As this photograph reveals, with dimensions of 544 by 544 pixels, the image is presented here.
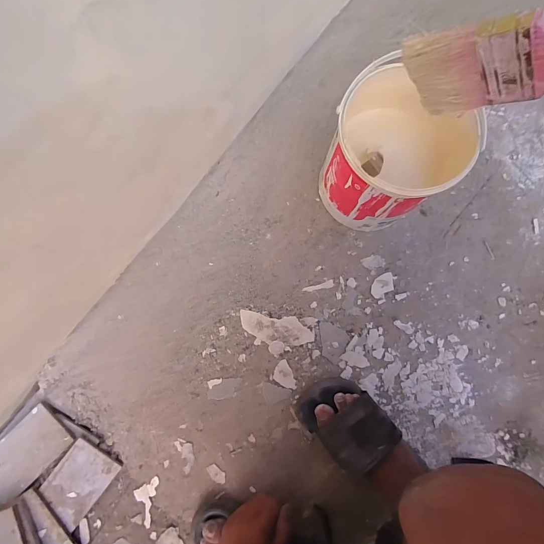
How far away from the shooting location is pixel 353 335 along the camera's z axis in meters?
0.536

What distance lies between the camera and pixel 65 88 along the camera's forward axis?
275 millimetres

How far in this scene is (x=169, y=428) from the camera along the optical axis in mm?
512

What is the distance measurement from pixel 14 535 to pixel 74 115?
0.621m

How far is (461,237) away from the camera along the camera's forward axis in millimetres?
566

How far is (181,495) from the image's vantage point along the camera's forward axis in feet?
1.664

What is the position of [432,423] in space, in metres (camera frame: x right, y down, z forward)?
(0.278, 0.264, 0.528)

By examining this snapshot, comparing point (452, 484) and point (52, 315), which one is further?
point (52, 315)

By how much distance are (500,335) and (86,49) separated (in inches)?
28.25

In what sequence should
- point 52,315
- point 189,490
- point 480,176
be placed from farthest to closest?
point 480,176
point 189,490
point 52,315

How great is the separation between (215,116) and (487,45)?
37.3 cm

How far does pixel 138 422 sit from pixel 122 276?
251 mm

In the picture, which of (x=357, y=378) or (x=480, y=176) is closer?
(x=357, y=378)

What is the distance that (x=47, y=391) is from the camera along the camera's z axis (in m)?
0.521

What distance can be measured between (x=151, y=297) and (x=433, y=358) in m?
0.508

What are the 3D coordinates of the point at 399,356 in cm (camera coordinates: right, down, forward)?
(22.3, 14.7, 53.1)

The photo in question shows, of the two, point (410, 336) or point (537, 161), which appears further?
point (537, 161)

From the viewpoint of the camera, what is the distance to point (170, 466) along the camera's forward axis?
1.674 ft

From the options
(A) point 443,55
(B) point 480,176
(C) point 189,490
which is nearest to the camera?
(A) point 443,55

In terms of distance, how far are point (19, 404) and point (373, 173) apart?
2.196 ft

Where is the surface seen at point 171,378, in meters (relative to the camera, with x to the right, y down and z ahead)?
(-0.171, 0.182, 0.517)

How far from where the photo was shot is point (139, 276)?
54.1 cm

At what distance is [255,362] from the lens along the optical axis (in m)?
0.530
